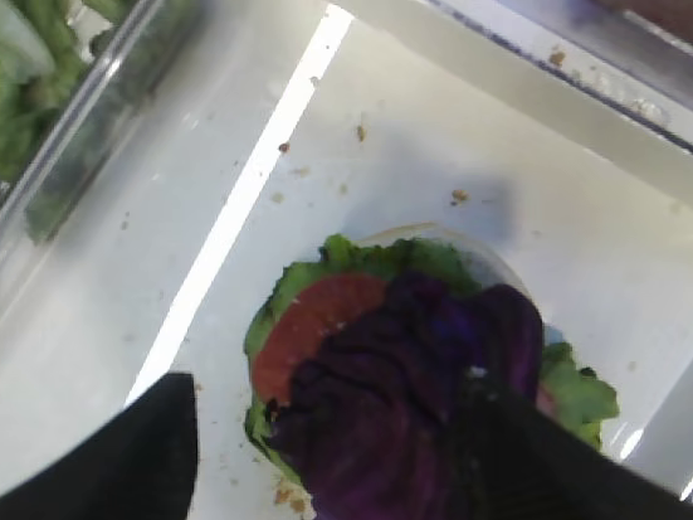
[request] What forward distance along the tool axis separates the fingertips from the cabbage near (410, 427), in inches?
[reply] 1.2in
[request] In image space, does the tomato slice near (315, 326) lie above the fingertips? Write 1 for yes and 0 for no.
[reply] 1
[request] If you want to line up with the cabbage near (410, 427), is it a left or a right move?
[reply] right
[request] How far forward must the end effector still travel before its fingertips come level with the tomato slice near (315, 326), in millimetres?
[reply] 69mm
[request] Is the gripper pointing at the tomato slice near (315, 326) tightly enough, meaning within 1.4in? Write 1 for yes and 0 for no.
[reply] 1
